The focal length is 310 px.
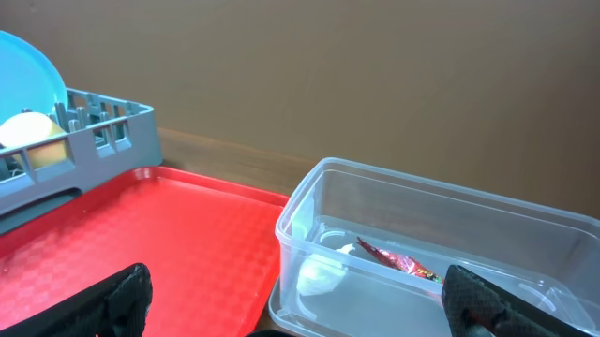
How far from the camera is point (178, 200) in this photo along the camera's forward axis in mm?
450

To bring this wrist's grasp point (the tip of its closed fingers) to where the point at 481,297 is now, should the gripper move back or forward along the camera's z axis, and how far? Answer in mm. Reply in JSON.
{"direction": "back", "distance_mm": 19}

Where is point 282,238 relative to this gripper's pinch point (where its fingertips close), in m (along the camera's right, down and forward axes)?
(-0.012, 0.023, 0.153)

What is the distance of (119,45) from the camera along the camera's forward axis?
67.5cm

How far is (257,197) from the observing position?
472mm

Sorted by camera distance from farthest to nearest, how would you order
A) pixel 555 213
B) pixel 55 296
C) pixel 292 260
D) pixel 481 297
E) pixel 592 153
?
pixel 592 153 > pixel 555 213 > pixel 55 296 > pixel 292 260 > pixel 481 297

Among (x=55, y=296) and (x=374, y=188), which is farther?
(x=374, y=188)

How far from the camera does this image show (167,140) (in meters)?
0.657

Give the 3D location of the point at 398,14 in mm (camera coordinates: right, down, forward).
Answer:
(167, -252, 497)

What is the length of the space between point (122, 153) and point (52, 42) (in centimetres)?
49.8

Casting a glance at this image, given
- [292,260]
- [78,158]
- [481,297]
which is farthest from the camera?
[78,158]

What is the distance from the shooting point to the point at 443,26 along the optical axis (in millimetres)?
486

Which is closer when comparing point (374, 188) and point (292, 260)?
point (292, 260)

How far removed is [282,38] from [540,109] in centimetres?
45.5

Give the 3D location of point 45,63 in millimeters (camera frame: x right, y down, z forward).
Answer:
(-444, -184, 531)

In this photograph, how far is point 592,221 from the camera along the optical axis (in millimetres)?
323

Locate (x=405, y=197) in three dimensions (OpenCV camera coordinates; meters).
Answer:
(0.133, 0.036, 0.374)

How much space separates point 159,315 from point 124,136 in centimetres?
30.6

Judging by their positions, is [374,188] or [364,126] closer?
[374,188]

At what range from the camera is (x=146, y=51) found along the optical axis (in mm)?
661

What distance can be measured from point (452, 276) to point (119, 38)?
79.3 centimetres

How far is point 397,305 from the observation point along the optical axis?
0.238 m

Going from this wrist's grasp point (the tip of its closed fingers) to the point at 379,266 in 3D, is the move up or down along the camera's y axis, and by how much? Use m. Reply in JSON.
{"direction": "down", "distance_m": 0.038}

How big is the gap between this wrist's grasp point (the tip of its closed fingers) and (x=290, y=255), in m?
0.165

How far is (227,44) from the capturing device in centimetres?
60.2

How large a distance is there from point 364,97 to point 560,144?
33.4 cm

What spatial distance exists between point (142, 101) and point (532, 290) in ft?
2.620
